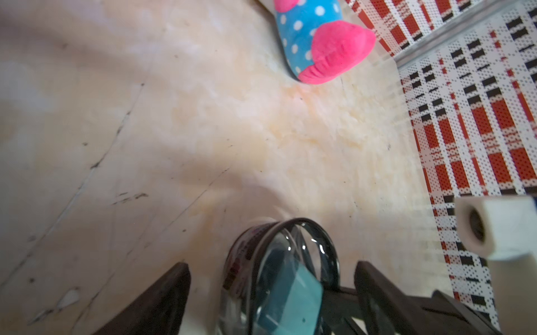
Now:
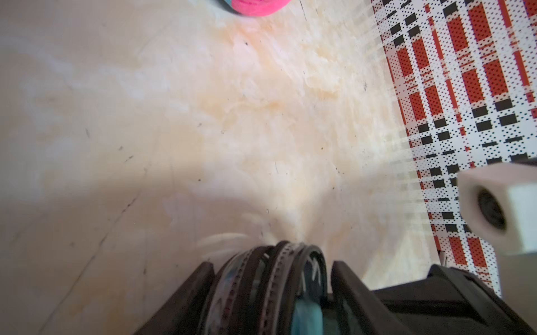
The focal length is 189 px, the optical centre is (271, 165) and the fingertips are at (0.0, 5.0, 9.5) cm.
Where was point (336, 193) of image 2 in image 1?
[352, 222]
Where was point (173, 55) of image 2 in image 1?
[260, 98]
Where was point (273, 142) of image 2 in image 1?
[308, 165]
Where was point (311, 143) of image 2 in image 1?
[336, 175]
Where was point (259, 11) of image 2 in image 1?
[313, 81]
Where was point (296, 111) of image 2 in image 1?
[327, 149]
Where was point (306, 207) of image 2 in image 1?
[326, 220]
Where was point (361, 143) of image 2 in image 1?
[380, 191]
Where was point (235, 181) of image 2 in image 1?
[280, 180]
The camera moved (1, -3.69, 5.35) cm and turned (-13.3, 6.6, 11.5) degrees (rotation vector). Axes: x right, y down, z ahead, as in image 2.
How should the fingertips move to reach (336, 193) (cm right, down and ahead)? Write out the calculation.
Same point in image 1: (352, 222)
Lens distortion: small, but non-square pixels can throw off triangulation
Estimated depth ≈ 19.7 cm
Right of the camera = (x − centre x) × depth / focal length = (336 − 271) × 19.7 / 189 = 6.8 cm
Down from the camera = (y − centre y) × depth / focal length = (193 − 165) × 19.7 / 189 = 2.9 cm
From the fingertips = (right, down, depth) − fingertips = (6.8, 2.9, 19.7) − (0.0, 5.0, 9.5) = (6.8, -2.1, 10.2) cm
Is that point where the fingertips would close? no
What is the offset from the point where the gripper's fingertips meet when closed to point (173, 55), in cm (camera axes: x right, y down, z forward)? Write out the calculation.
Same point in image 1: (260, 98)
Lens distortion: small
With the camera's turn undone = (260, 98) rotated by (13.3, -6.6, -11.5) degrees = (215, 48)
Parallax in x = 215 − 173 = 42 px
Pixels from centre = 215 − 271 = -56 px
Depth = (focal length × move right − pixels from centre × move ahead) / parallax = (189 × 1 − (-56) × 5.35) / 42 = (189 − (-299.6)) / 42 = 488.6 / 42 = 11.6 cm
Right of the camera ≈ -6.0 cm
Down from the camera ≈ -6.4 cm
From the fingertips = (right, down, depth) − fingertips = (-6.0, -6.4, 11.6) − (0.0, 5.0, 9.5) = (-6.0, -11.4, 2.1) cm
Is that point where the fingertips would close? no
